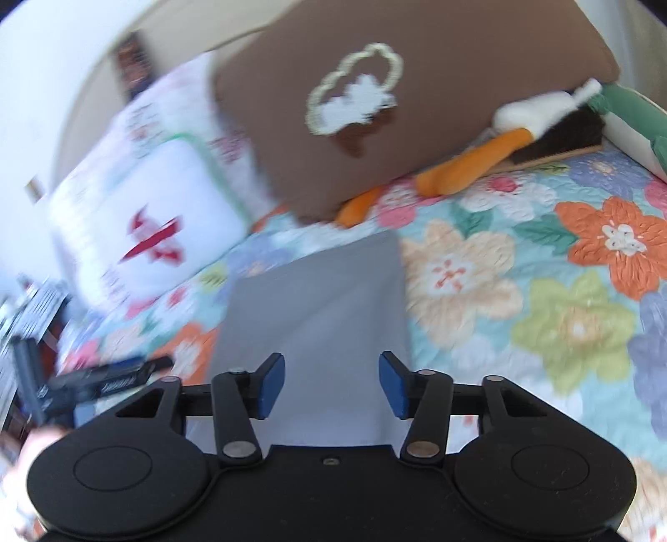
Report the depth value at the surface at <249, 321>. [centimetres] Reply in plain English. 38.5 centimetres or so.
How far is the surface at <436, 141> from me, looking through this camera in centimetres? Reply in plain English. Maybe 38.3 centimetres.
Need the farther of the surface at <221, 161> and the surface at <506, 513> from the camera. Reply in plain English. Looks like the surface at <221, 161>.
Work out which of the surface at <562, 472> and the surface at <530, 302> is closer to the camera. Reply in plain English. The surface at <562, 472> is in front.
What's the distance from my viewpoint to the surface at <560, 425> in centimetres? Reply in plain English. Depth: 5.4 centimetres.
